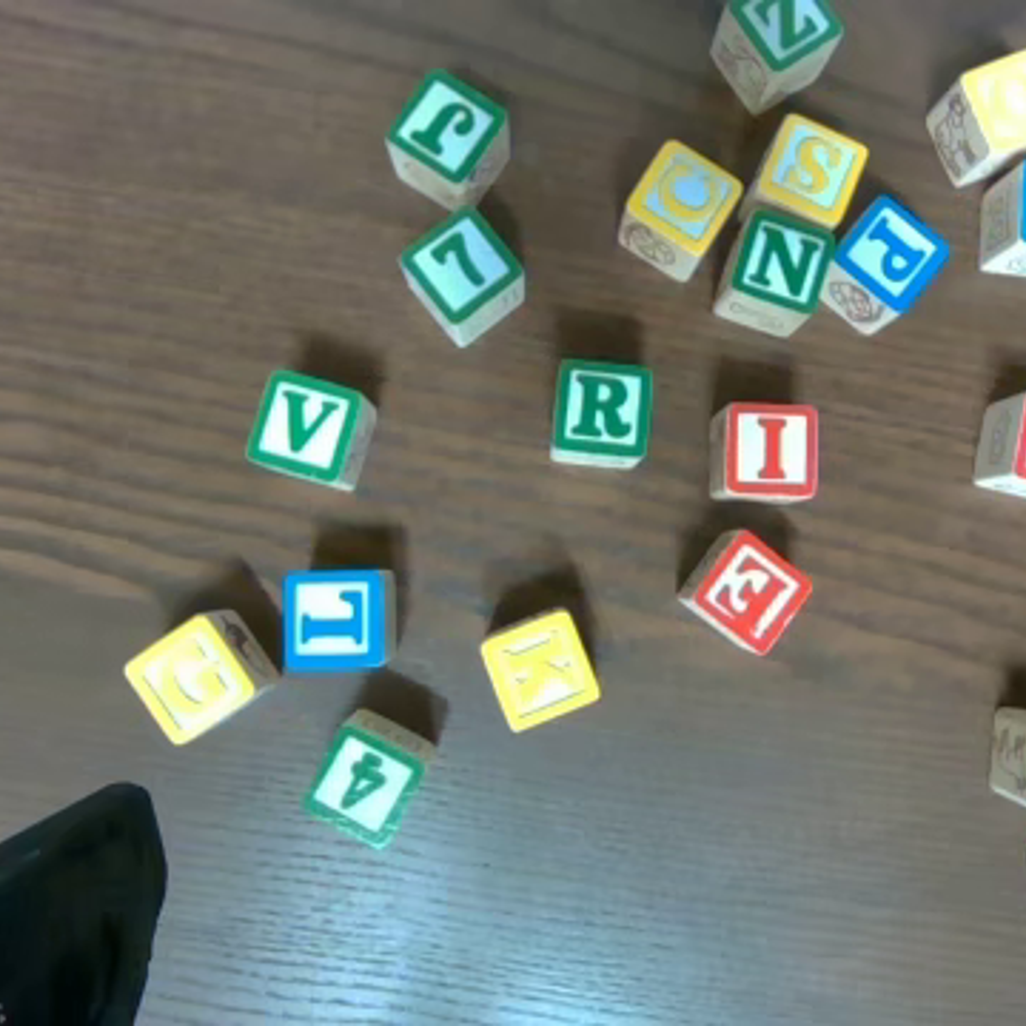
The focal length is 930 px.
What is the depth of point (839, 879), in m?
0.323
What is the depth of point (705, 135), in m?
0.335
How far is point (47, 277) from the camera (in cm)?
31.8
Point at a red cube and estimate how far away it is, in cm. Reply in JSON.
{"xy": [748, 591], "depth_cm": 29.7}
